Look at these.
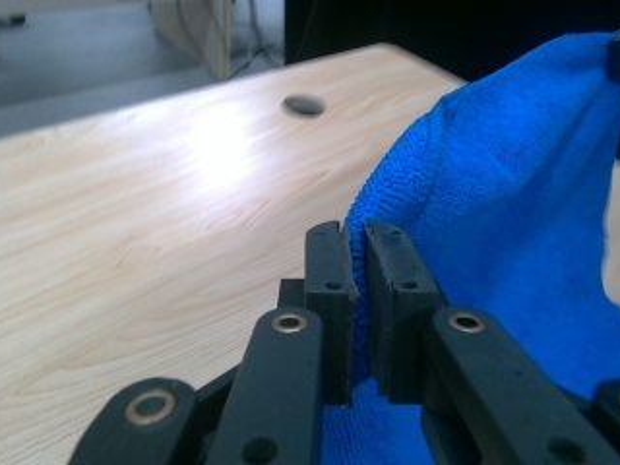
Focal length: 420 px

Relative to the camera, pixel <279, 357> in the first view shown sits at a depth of 2.5 inches.
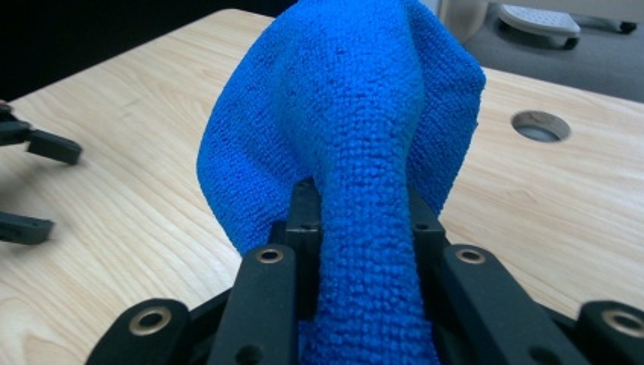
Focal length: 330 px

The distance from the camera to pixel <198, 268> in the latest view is 9.2 inches.
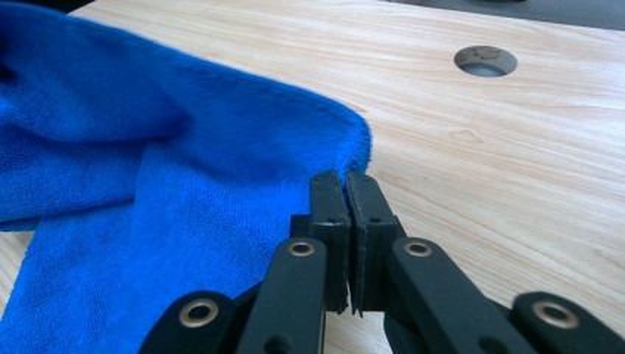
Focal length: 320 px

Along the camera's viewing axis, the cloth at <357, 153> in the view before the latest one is 3.1 inches out.
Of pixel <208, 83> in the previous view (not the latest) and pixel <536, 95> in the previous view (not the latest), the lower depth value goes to pixel <536, 95> in the previous view (not the latest).
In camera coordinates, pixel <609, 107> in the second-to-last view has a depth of 12.6 inches.
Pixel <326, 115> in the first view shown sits 18.5 inches from the camera.
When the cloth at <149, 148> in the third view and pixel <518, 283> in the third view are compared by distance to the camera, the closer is pixel <518, 283> in the third view.
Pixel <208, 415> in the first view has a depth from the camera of 2.6 inches.
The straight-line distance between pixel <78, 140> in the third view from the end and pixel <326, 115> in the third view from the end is 9.8 inches.
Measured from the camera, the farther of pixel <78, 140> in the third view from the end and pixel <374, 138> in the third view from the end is pixel <374, 138> in the third view from the end.
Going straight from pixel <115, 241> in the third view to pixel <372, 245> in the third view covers 6.8 inches.
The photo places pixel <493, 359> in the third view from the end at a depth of 2.4 inches.
